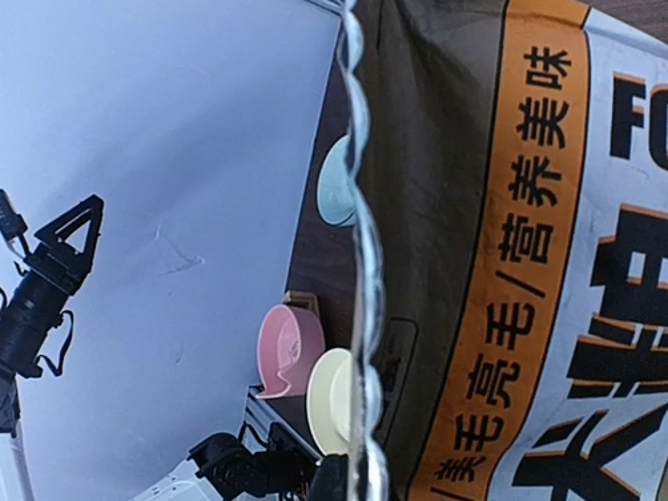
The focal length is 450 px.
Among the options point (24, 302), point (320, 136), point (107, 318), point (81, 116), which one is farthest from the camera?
point (320, 136)

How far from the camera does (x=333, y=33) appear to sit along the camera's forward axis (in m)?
0.79

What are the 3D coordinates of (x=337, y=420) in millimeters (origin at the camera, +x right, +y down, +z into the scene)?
(3, 200, 506)

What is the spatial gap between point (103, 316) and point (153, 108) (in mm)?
335

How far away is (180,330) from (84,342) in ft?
0.53

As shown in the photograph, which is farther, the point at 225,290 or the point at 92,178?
the point at 225,290

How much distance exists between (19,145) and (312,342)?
514mm

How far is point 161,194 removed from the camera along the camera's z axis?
0.67 meters

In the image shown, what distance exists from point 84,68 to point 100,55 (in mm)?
33

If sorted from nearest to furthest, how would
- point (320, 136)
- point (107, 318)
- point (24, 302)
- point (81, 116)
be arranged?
point (24, 302), point (81, 116), point (107, 318), point (320, 136)

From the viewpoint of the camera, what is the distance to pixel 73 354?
61.5 cm

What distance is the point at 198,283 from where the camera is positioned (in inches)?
28.14

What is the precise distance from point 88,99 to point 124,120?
0.07 meters

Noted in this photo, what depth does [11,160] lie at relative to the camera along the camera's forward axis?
54.0cm

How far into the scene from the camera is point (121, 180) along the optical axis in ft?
2.08

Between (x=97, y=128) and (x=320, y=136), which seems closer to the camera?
(x=97, y=128)

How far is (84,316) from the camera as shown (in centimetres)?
62.2

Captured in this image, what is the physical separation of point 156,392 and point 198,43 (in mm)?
583

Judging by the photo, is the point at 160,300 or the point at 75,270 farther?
the point at 160,300

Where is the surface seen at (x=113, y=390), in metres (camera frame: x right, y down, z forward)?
(-0.357, 0.229, 0.652)

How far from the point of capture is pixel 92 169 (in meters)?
0.61

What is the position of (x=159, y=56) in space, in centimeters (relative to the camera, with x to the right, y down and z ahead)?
(-28.1, -30.7, 63.8)

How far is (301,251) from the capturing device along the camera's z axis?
703 millimetres
